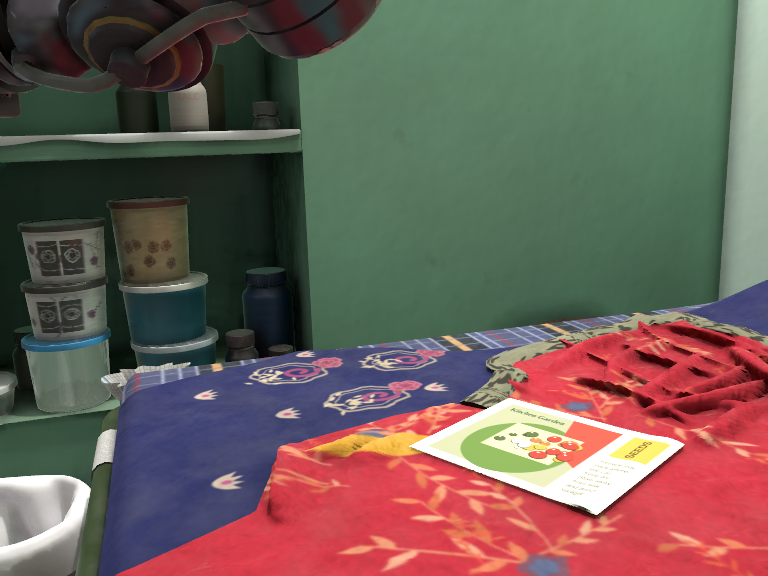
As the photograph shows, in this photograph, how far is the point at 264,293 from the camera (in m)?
1.101

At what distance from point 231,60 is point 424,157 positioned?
1.396 ft

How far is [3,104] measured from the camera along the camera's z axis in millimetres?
328

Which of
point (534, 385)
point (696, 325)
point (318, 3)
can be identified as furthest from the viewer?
point (696, 325)

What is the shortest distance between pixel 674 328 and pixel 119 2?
828 mm

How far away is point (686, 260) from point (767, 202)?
0.527 ft

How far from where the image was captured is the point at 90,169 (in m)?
1.206

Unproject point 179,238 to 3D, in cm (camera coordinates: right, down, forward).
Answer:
(-29.9, -7.2, 102.7)

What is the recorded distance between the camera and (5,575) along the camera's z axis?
72.2cm

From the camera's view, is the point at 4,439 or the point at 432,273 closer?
the point at 4,439

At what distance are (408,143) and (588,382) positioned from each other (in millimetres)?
487

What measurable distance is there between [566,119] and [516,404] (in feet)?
2.014

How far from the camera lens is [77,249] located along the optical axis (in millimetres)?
963

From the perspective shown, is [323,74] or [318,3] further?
[323,74]

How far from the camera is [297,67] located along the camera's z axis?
99.3cm

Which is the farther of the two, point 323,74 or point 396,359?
point 323,74

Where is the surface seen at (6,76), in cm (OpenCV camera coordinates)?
(-16.6, -9.3, 30.8)

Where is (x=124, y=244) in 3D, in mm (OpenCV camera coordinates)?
(-372, -62, 1006)

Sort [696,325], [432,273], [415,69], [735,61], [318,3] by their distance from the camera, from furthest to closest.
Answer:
[735,61] → [432,273] → [415,69] → [696,325] → [318,3]

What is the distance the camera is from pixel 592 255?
3.928 ft

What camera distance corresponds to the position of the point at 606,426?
628mm

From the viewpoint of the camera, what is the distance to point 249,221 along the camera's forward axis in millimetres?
1305

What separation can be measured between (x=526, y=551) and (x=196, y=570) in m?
0.207
